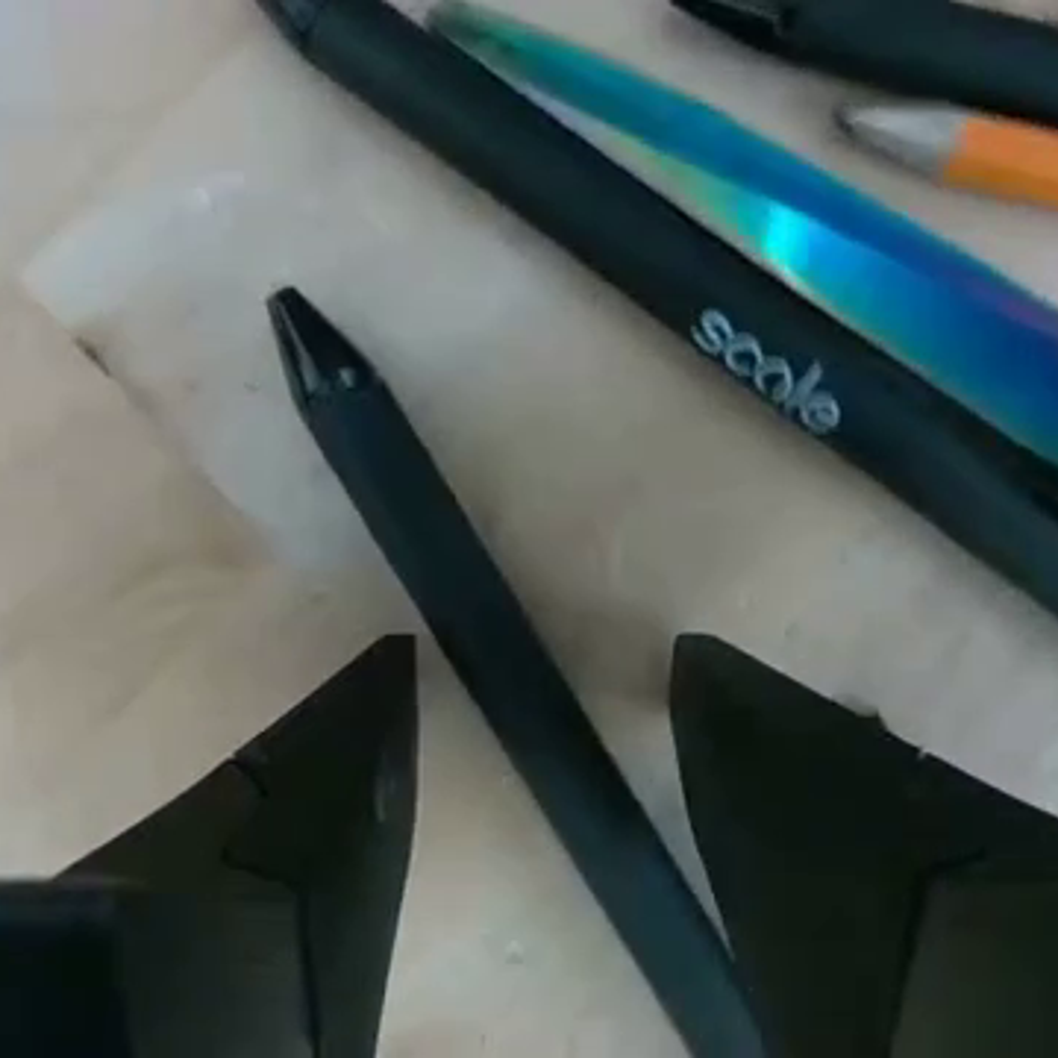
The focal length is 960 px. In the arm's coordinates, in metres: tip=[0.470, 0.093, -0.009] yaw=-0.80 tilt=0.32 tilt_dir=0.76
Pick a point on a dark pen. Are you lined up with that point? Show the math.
Dark pen: at (418, 545)
Going straight down, the gripper lands at: (567, 692)
Error right in the image ≈ -0.016 m
Error up in the image ≈ 0.017 m
Image right, in the arm's axes = (cos(yaw), sin(yaw)) = (cos(-0.80), sin(-0.80)) = (0.697, -0.717)
Image up, in the arm's axes = (-sin(yaw), cos(yaw)) = (0.717, 0.697)
Move = error right × image right + error up × image up = -0.016 × (0.697, -0.717) + 0.017 × (0.717, 0.697) = (0.001, 0.023) m
New position = tip + move = (0.470, 0.093) + (0.001, 0.023) = (0.471, 0.116) m
Distance to move = √(0.001² + 0.023²) = 0.023 m
Lined up (within 0.02 m)? 0.023 ≥ 0.02, so no
